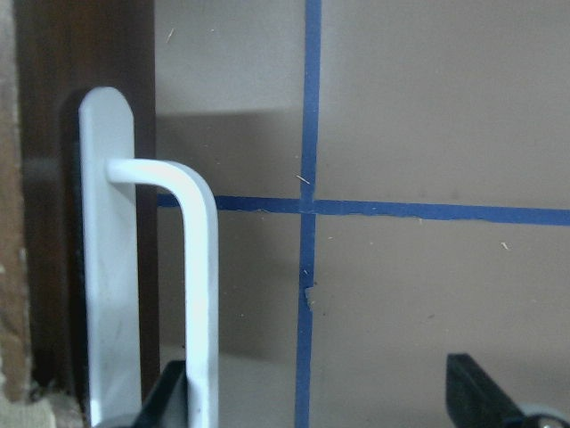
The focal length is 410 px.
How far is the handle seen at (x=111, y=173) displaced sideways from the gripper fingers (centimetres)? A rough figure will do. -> left: 7 cm
